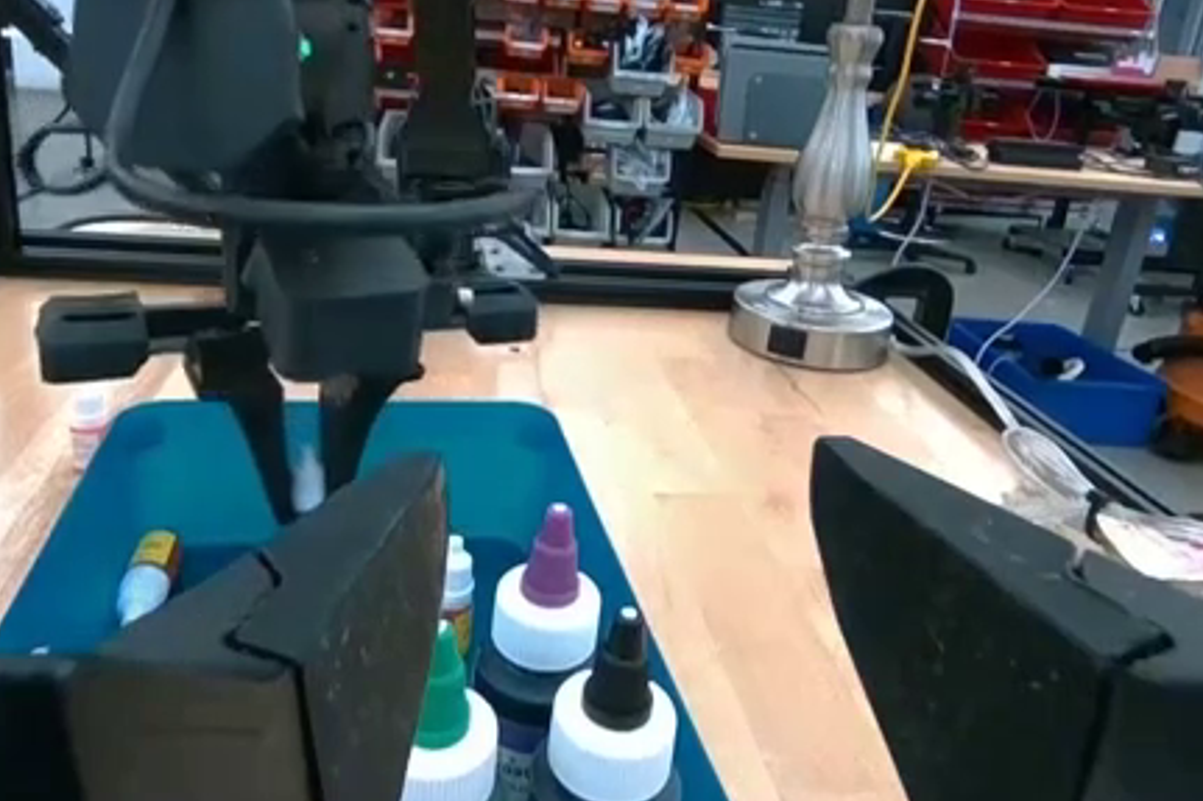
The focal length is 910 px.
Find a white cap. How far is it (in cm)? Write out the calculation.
Position in the image: (612, 763)
Endpoints: (551, 732), (672, 752)
Size in pixels = sqrt((672 - 551)^2 + (752 - 732)^2) = 123 px
True size: about 2.6 cm
Distance = focal length * true size / size in pixels = 910 * 2.6 / 123 = 19.2 cm
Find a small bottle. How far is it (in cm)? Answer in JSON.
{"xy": [146, 581], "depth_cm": 35.0}
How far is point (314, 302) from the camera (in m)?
0.273
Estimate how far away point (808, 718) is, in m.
0.335
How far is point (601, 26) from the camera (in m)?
2.238
